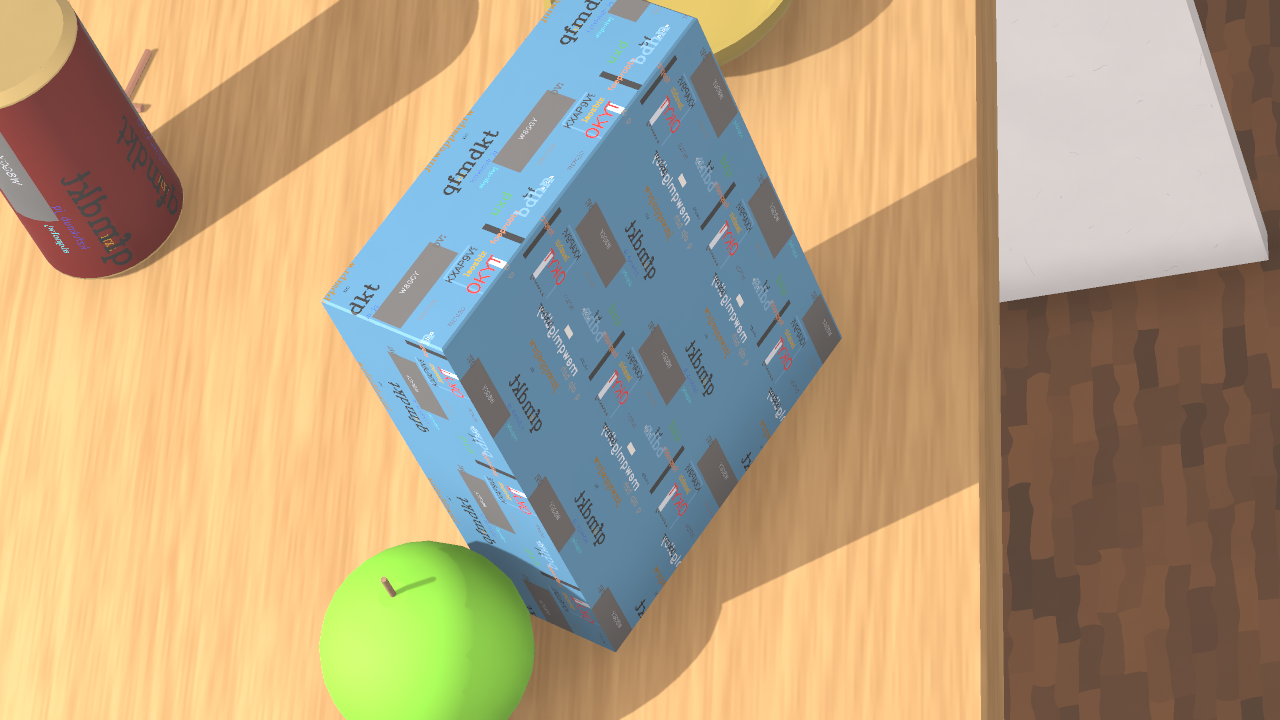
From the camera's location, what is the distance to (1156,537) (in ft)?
7.815

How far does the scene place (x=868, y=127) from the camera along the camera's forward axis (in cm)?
174.0

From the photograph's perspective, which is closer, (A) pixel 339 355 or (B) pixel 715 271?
(B) pixel 715 271

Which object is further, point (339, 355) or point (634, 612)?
point (339, 355)

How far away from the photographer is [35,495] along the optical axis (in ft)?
5.777

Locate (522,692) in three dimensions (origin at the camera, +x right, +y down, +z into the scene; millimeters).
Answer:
(-44, 123, 1595)

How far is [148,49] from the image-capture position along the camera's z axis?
1.893 metres

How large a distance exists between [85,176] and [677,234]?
0.318m

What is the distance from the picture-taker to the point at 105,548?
5.683 ft

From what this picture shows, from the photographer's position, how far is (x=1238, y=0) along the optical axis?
259.5 cm

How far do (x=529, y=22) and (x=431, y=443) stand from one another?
32.9 centimetres

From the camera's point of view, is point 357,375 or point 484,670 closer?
point 484,670

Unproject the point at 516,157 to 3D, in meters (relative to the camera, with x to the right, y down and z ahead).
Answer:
(-0.044, -0.071, 1.518)

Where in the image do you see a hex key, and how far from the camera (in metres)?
[137,77], 1.885 metres

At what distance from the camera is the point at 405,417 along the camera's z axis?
1.551 metres

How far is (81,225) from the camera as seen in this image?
70.44 inches

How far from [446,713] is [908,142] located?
0.322 meters

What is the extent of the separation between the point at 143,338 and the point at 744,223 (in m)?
0.317
